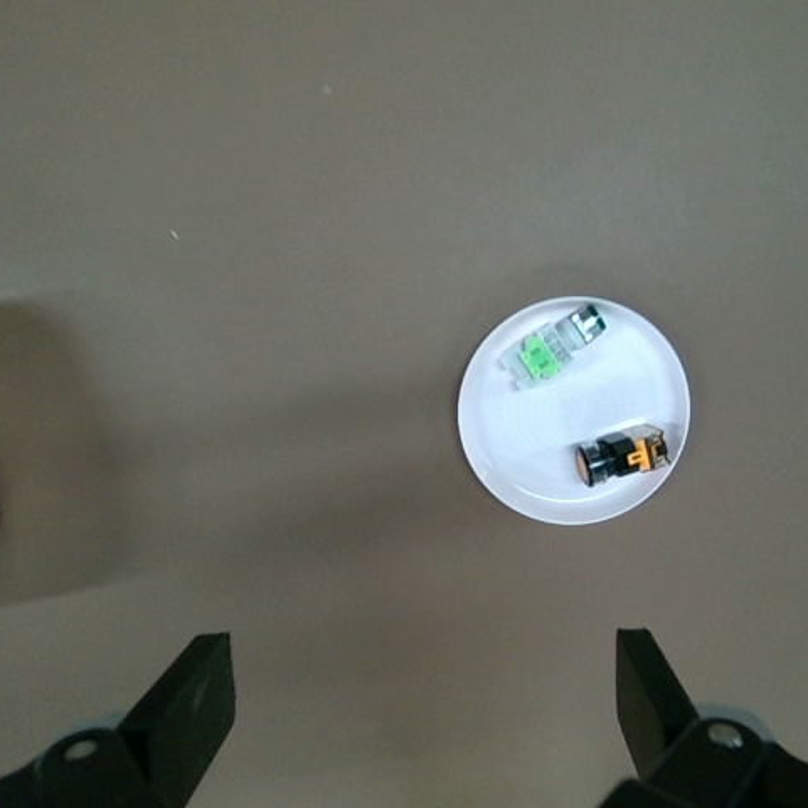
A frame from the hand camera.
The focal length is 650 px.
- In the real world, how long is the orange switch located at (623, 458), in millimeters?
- Approx. 70mm
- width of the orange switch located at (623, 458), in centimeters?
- Approx. 3.5cm
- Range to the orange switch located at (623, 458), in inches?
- Approx. 20.0in
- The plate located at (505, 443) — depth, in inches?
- Approx. 21.4in
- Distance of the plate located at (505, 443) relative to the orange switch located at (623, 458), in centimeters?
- Approx. 9.7cm
